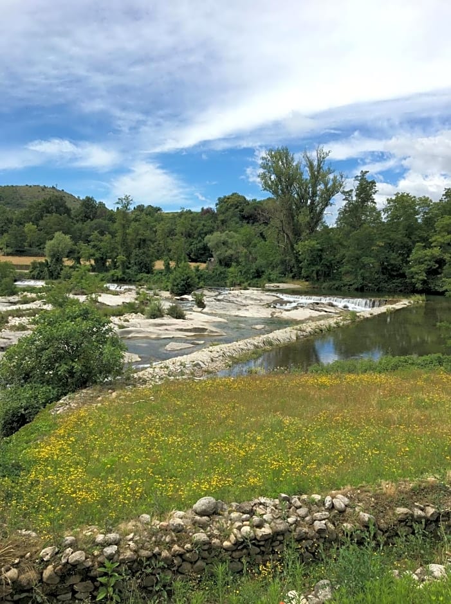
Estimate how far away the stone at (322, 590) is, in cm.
582.0
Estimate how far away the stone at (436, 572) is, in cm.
600.4
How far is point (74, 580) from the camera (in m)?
6.113
